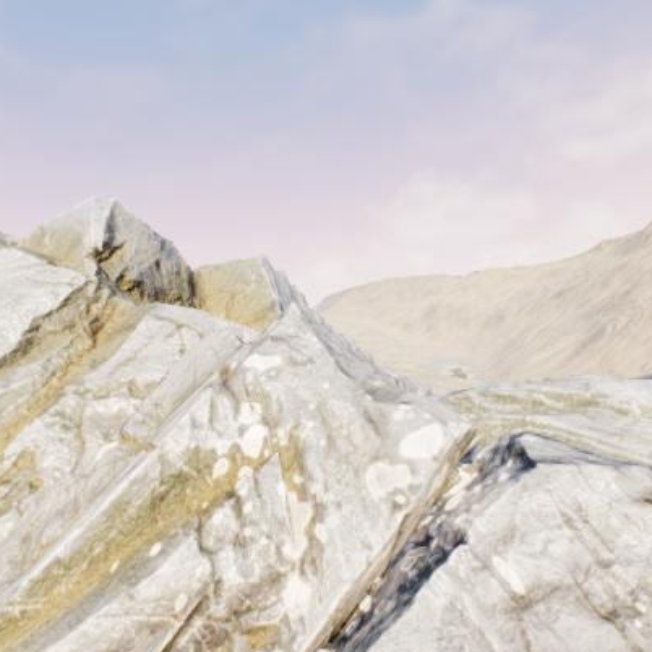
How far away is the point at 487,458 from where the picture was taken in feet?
31.3

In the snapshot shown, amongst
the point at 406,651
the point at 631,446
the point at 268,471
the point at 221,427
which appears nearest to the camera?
the point at 406,651

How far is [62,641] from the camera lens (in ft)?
21.1

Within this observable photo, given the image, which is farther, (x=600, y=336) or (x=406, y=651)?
(x=600, y=336)

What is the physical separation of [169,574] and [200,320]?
342 inches

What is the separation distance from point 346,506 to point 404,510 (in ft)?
2.59

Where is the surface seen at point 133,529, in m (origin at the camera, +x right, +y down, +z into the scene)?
(-3.02, 3.18, 7.94)

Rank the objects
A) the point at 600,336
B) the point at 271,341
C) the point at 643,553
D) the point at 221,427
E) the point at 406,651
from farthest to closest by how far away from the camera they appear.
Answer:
the point at 600,336, the point at 271,341, the point at 221,427, the point at 643,553, the point at 406,651

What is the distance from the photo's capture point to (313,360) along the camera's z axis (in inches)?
383

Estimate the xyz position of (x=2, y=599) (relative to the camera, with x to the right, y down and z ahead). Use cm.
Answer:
(-490, 412, 751)

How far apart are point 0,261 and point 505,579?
1554cm

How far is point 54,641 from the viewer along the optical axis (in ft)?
21.5

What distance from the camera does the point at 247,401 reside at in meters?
9.21

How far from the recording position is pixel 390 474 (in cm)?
772

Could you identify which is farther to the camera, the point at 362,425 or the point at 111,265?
the point at 111,265

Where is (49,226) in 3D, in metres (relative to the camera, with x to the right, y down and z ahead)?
(-9.96, -3.57, 17.65)

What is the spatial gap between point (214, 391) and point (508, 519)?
16.3ft

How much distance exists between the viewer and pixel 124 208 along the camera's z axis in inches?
692

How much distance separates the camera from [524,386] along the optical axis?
17.0m

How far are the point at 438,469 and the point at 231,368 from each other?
4392mm

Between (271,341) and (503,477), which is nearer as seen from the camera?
(503,477)

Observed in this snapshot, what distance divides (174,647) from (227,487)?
224 cm

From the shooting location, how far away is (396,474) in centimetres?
771
